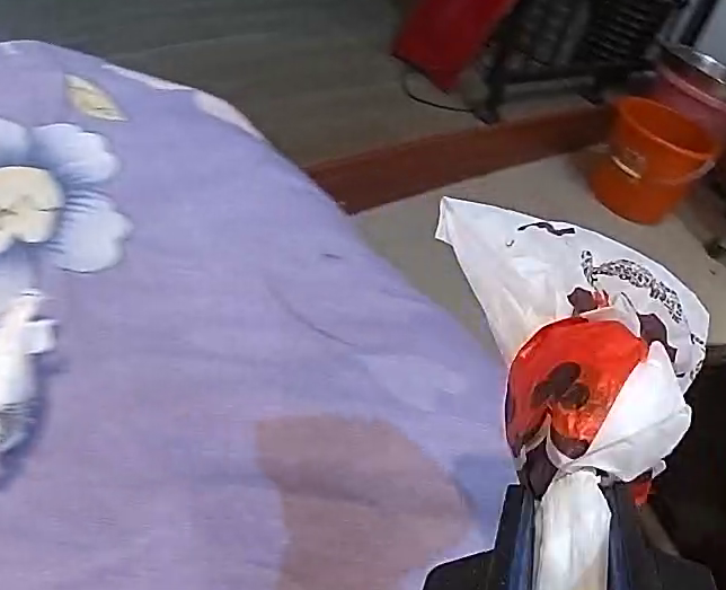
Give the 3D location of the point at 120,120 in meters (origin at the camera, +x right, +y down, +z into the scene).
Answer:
(-0.152, -0.103, 0.392)

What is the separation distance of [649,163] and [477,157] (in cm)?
43.7

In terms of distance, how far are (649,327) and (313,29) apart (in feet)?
6.231

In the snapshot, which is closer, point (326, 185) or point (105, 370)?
point (105, 370)

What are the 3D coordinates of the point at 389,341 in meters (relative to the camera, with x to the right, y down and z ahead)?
(0.011, 0.020, 0.297)

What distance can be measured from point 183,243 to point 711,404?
14.11 inches

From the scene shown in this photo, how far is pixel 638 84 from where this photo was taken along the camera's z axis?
6.599 ft

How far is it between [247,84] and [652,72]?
129.2cm

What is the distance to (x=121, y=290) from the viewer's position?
307 millimetres

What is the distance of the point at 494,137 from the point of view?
5.462 feet

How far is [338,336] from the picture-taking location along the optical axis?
11.69 inches

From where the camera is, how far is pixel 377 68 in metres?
1.754

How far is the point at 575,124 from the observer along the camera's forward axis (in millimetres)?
1870

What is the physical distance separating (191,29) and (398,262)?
35.80 inches

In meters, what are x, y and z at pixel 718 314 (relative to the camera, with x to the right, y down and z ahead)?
(0.836, 0.041, 1.484)

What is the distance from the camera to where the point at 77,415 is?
0.251 metres

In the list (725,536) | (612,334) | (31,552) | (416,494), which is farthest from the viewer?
(725,536)

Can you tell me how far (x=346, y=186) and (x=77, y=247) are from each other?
1126mm

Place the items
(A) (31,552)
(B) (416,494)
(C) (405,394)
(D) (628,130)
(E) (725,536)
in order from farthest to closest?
1. (D) (628,130)
2. (E) (725,536)
3. (C) (405,394)
4. (B) (416,494)
5. (A) (31,552)

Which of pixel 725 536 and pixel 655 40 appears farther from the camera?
pixel 655 40

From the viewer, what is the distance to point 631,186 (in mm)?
1674

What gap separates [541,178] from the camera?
177.5 cm

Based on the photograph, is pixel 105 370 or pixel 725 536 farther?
pixel 725 536
